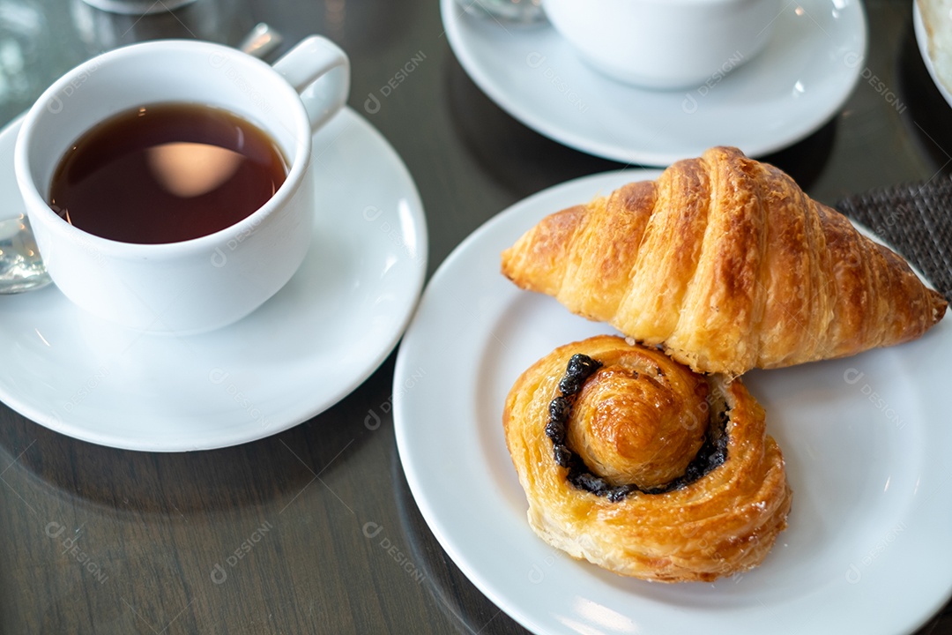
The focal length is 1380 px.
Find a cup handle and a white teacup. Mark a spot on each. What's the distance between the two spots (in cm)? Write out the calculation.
Cup handle: pixel (317, 77), depth ≈ 40.6 cm
White teacup: pixel (205, 259), depth ≈ 35.9 cm
Gap across the image ≈ 6.0 cm
Depth gap = 40.6 - 35.9 = 4.7 cm
Distance = √(gap across the image² + depth gap²) = √(6.0² + 4.7²) = 7.6 cm
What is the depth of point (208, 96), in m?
0.403
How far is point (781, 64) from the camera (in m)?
0.473
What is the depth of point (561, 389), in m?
0.373
